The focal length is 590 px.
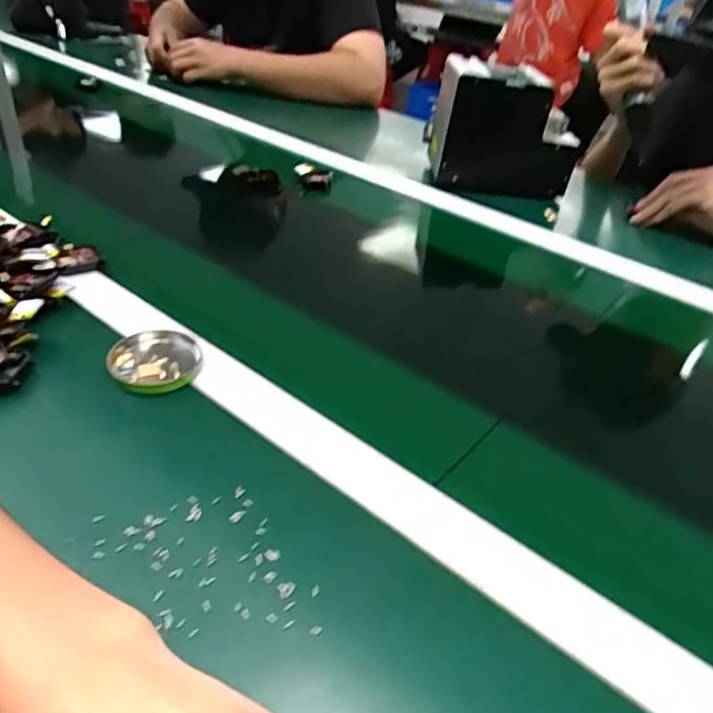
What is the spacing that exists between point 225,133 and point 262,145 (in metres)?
0.082

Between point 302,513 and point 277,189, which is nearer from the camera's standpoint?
point 302,513

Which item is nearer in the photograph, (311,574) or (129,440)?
(311,574)

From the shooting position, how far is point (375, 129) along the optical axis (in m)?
1.226

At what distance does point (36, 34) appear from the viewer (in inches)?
42.95

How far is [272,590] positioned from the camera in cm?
30.9

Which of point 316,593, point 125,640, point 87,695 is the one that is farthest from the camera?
point 316,593

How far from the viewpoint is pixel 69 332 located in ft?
1.480

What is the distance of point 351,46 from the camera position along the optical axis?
1041 millimetres

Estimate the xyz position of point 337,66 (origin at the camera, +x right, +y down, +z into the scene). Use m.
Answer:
(-0.033, -0.505, 1.028)

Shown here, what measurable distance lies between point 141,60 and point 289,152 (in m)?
0.432

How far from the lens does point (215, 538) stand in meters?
0.330

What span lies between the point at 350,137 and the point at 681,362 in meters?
0.762

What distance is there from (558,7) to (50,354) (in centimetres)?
264.8

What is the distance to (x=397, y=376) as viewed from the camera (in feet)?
1.727

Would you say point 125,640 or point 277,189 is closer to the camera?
point 125,640

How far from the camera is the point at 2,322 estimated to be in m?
0.427

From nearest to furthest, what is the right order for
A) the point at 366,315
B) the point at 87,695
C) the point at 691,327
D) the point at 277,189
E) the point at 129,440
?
the point at 87,695
the point at 129,440
the point at 277,189
the point at 366,315
the point at 691,327

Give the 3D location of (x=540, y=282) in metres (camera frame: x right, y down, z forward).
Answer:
(0.280, -0.113, 0.902)

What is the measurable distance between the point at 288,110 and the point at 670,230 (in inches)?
26.96

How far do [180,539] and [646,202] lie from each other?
715 millimetres

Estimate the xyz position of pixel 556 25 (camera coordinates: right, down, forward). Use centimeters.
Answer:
(83.1, -137.7, 246.0)

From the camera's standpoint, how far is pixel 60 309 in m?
0.476
